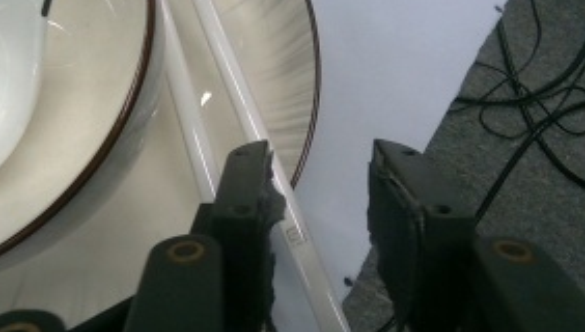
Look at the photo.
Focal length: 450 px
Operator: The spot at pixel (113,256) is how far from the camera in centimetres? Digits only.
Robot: 14.4
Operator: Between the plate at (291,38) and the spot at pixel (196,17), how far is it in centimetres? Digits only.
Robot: 3.9
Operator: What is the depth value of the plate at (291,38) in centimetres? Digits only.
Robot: 14.8
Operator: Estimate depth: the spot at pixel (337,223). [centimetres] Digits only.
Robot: 16.3
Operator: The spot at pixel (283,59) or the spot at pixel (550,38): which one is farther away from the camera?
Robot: spot at pixel (550,38)
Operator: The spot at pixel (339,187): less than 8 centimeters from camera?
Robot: No
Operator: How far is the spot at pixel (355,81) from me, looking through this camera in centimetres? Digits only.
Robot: 17.3
